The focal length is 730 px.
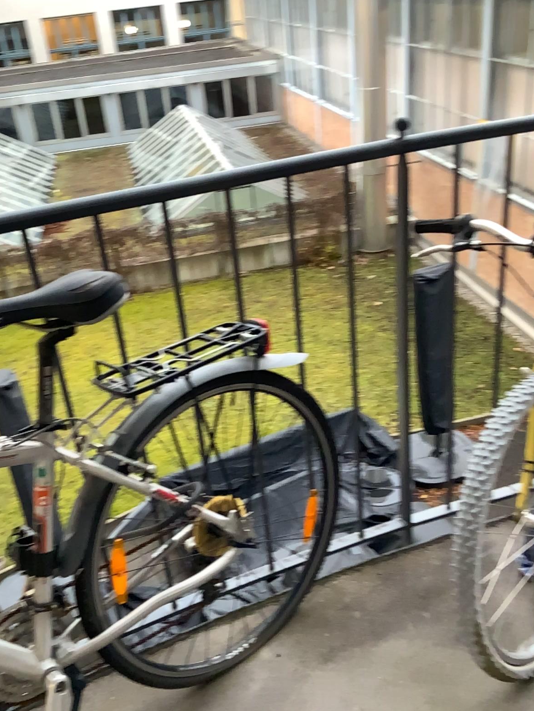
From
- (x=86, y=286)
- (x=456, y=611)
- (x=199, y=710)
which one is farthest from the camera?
(x=456, y=611)

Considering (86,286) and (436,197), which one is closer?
(86,286)

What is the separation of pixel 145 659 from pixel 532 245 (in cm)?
116

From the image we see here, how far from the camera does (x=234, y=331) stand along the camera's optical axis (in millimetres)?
1416

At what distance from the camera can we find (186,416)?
140 cm

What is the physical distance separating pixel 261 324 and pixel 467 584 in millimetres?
671

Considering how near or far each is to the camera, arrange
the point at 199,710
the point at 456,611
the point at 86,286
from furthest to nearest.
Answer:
the point at 456,611 → the point at 199,710 → the point at 86,286

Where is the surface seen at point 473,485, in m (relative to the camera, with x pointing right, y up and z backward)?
(0.38, -0.24, -1.34)

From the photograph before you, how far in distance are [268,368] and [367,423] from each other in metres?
0.39

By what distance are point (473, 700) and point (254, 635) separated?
1.59 ft

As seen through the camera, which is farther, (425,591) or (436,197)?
(425,591)

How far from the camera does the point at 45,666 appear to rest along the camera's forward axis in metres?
1.32

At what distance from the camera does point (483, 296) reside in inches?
68.3

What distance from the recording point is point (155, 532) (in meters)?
1.44

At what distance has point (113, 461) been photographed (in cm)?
125

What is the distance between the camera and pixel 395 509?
1.85 metres

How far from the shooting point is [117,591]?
4.51ft

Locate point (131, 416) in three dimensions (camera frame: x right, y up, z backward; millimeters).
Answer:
(-245, -110, -1303)

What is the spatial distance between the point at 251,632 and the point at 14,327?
89 cm

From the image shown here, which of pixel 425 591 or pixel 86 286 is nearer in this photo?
pixel 86 286

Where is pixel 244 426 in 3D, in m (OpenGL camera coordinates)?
(-0.05, -0.15, -1.51)

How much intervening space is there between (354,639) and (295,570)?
22 centimetres

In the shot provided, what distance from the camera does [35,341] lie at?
1.19 meters
